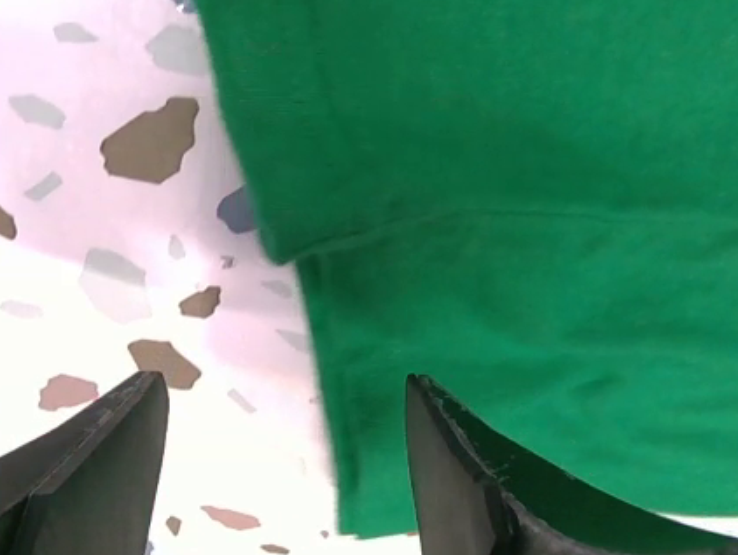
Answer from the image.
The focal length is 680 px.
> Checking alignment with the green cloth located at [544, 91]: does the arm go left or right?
Pretty sure it's right.
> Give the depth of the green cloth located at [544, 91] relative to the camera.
Somewhere near 127 millimeters.
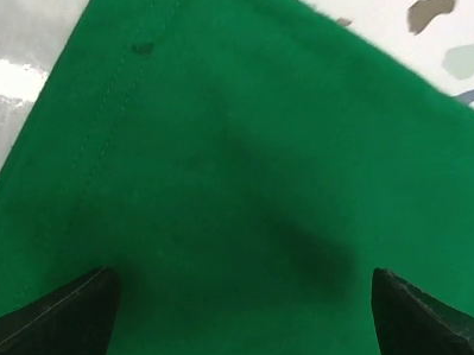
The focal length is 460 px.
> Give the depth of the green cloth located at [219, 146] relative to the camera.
Somewhere near 152 millimeters.
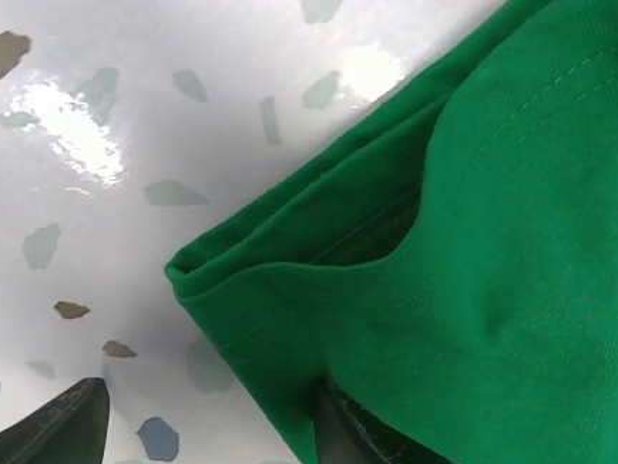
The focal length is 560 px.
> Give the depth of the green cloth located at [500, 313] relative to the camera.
Somewhere near 139 millimeters.
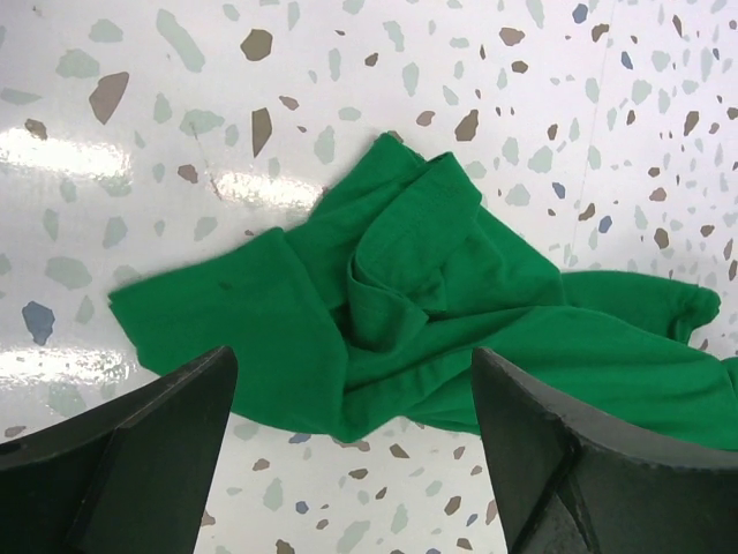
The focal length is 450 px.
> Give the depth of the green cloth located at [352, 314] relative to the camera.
Somewhere near 262 millimeters.
